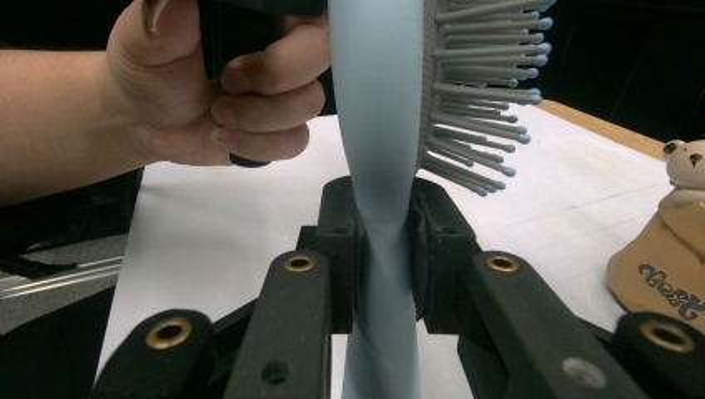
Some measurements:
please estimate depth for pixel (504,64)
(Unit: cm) roughly 9.3 centimeters
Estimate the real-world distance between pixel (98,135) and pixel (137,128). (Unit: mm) roughly 31 millimeters
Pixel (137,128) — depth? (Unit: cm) roughly 19.5 centimeters
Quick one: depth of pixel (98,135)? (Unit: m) roughly 0.207 meters
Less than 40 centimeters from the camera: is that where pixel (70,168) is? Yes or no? yes
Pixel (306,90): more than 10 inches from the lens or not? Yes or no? no
